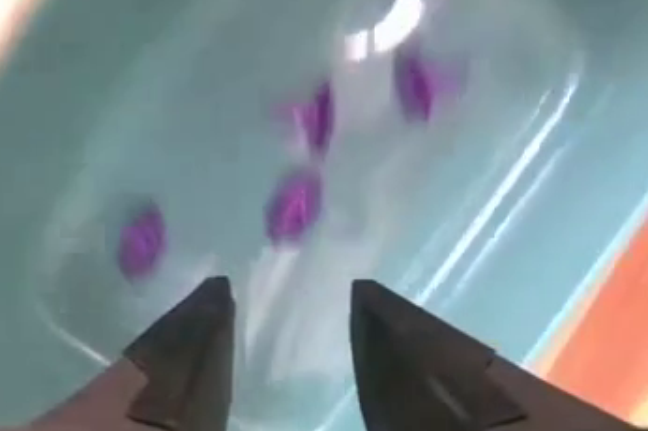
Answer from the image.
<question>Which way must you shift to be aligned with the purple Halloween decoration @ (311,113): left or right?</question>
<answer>Looks like right.</answer>
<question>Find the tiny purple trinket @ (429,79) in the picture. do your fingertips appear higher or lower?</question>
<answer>In the picture, the fingertips appear lower than the tiny purple trinket @ (429,79).</answer>
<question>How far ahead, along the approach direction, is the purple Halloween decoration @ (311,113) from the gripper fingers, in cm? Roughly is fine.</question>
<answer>9 cm ahead.</answer>
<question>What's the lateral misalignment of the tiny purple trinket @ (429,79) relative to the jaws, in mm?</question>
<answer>Looks like 47 mm right.</answer>
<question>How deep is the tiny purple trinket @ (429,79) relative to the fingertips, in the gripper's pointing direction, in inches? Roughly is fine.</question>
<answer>4 in forward.</answer>
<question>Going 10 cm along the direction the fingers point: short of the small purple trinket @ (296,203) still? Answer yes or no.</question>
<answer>no</answer>
